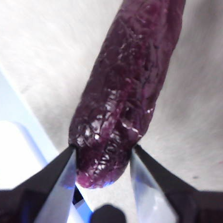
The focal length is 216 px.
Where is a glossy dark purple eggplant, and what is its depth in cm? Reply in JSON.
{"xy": [130, 88], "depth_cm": 11.3}
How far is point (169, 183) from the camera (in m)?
0.09
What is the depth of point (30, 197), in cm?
6.2
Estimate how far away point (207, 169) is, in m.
0.22
